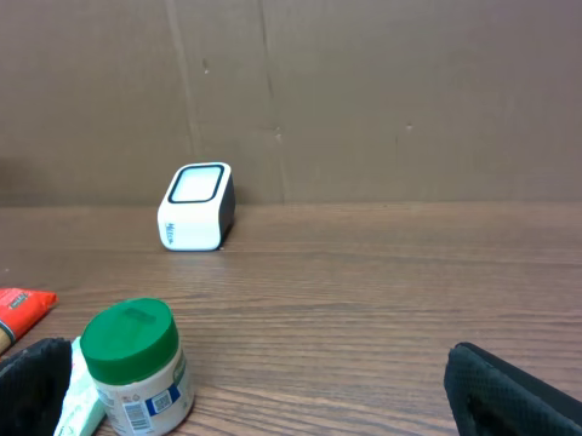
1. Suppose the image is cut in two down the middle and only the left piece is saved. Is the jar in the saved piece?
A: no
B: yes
B
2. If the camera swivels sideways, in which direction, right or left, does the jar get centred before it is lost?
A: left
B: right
A
